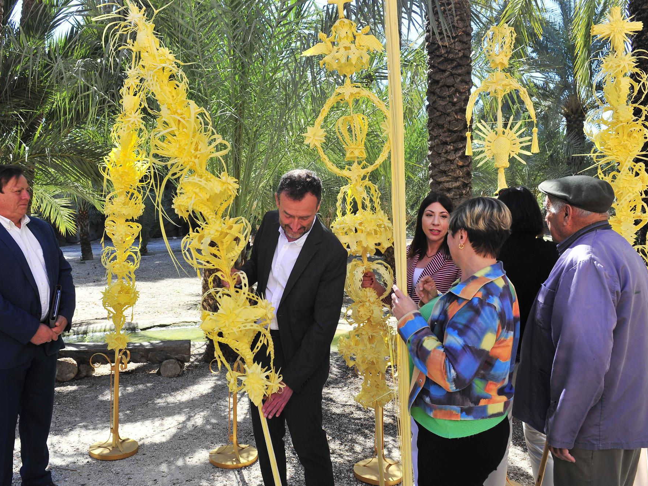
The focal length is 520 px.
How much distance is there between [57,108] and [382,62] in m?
4.17

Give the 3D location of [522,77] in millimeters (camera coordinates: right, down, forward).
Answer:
(2356, -1964, 6210)

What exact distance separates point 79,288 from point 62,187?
4.92 m

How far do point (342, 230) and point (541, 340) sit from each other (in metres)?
0.95

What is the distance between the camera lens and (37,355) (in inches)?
117

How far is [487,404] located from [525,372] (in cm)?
40

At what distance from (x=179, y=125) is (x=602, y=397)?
1.79 meters

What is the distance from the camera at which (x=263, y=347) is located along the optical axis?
2.73 meters

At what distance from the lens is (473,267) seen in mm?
1856

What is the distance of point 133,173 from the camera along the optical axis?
142 inches

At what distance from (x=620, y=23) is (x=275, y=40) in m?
2.74

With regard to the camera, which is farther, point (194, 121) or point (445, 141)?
point (445, 141)

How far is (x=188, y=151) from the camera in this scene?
171 cm

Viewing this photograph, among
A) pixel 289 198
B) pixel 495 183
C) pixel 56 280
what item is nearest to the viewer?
pixel 289 198

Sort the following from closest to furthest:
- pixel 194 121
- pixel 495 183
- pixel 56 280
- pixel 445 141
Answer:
pixel 194 121 → pixel 56 280 → pixel 445 141 → pixel 495 183

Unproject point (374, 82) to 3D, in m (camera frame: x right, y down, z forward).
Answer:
(0.57, -1.81, 5.86)

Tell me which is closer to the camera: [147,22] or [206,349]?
[147,22]

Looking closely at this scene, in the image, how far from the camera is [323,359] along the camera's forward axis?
257 cm

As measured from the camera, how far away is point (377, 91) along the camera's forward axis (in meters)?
5.98

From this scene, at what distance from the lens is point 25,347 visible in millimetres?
2885

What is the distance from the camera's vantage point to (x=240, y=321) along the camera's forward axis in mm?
1815

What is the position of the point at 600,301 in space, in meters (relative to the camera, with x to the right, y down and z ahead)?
(0.96, 0.20, 1.83)
